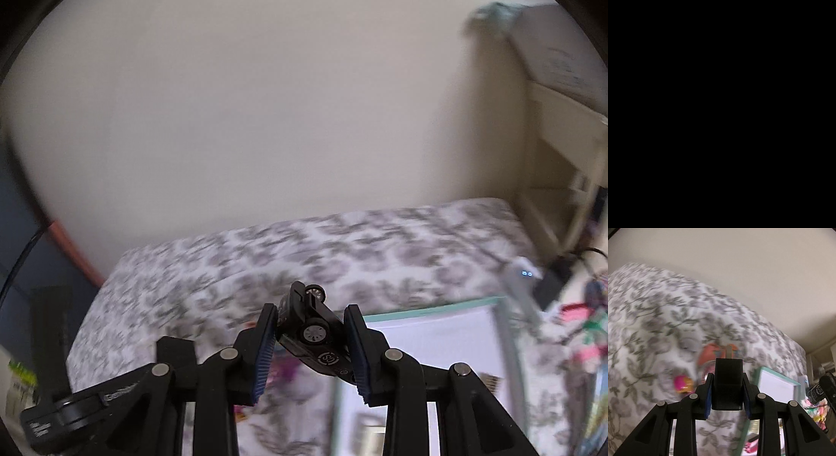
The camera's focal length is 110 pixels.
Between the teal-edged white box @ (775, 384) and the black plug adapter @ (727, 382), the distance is 30.1cm.
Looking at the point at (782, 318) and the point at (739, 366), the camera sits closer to the point at (739, 366).
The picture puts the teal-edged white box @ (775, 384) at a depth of 31.2cm.
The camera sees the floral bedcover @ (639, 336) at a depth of 22.3cm.
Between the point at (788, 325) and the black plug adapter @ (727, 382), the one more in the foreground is the black plug adapter @ (727, 382).
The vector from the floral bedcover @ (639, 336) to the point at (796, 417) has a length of 32.9cm.
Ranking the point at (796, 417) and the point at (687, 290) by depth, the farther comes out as the point at (687, 290).
